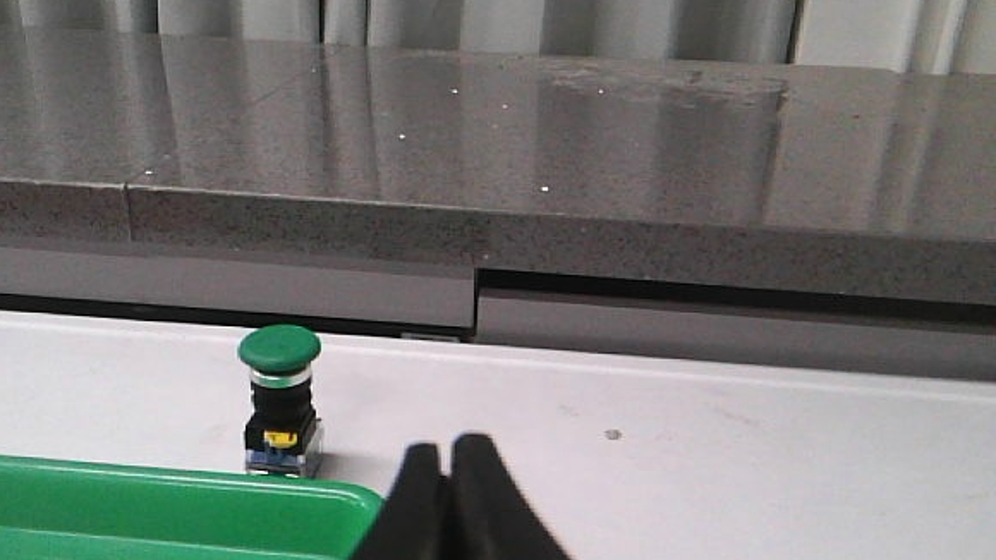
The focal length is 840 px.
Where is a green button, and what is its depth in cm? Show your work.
Position in the image: (284, 347)
Opposite edges: (239, 349), (320, 349)
Size in the image = 320 − 239 = 81 px
Actual size ≈ 3.7 cm
Distance from the camera = focal length × actual size ÷ size in the image = 840 × 3.7 ÷ 81 = 38.4 cm
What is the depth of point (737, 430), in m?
0.479
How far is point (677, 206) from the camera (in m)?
0.534
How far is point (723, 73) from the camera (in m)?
0.940
